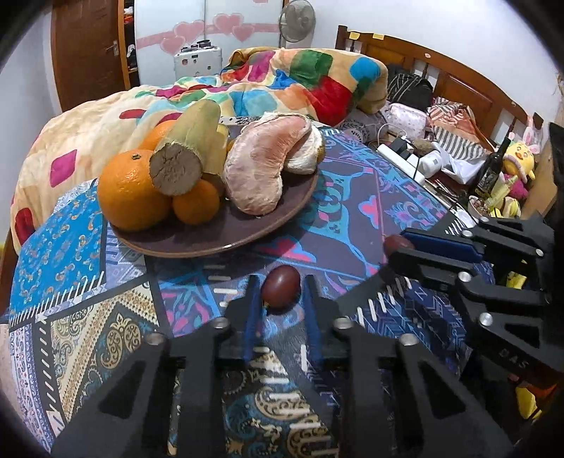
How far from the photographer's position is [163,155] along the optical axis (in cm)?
10.0

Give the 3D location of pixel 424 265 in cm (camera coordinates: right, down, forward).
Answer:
(7.8, 2.1, 10.1)

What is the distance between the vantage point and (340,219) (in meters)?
0.171

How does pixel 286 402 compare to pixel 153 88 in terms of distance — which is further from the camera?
pixel 153 88

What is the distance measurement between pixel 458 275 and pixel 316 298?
0.248 feet

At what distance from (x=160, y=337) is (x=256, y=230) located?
8.5 cm

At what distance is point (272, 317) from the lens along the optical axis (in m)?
0.115

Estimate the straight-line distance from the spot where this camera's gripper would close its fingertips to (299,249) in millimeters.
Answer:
29

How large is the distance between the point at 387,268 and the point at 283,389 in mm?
106

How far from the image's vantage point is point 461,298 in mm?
74

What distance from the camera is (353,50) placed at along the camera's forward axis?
1.102 meters

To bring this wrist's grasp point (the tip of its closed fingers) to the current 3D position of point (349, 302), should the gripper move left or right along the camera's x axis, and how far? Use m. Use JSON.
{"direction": "right", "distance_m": 0.041}

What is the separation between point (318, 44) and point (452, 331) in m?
2.047

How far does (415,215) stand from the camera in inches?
7.05

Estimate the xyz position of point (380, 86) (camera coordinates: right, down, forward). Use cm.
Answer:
(31.8, -45.7, 54.3)

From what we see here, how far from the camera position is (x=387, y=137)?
2.510 feet

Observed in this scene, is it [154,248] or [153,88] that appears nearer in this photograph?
[154,248]

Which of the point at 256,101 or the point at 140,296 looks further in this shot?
the point at 256,101

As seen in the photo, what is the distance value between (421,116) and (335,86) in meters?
0.460

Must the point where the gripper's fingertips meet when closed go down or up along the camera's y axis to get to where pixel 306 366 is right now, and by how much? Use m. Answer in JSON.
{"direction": "down", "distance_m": 0.038}

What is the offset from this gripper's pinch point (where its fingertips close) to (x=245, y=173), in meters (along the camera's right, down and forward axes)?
(-0.026, -0.072, 0.015)

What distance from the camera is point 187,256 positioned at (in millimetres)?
114

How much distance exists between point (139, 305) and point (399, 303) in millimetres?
172

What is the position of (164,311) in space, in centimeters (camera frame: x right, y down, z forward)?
(-7.4, 5.2, 11.3)

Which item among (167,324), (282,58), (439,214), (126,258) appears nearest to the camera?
(167,324)

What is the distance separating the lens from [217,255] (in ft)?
0.468

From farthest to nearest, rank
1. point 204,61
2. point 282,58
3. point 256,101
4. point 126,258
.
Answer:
point 204,61
point 282,58
point 256,101
point 126,258
